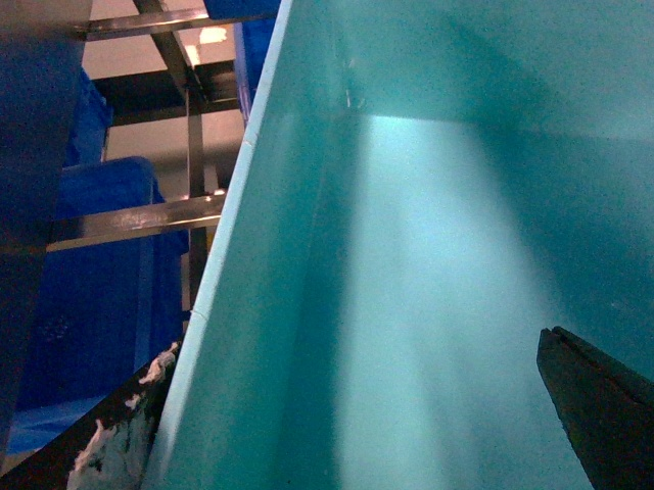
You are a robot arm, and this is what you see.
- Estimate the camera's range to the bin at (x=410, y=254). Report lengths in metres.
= 0.211
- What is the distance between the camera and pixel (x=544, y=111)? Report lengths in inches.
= 9.6
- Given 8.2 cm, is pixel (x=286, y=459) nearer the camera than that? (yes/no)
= No
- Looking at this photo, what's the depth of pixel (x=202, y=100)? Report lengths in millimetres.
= 857
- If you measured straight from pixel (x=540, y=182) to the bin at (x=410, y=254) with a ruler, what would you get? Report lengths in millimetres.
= 97
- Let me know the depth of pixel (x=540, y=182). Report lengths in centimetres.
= 24.2
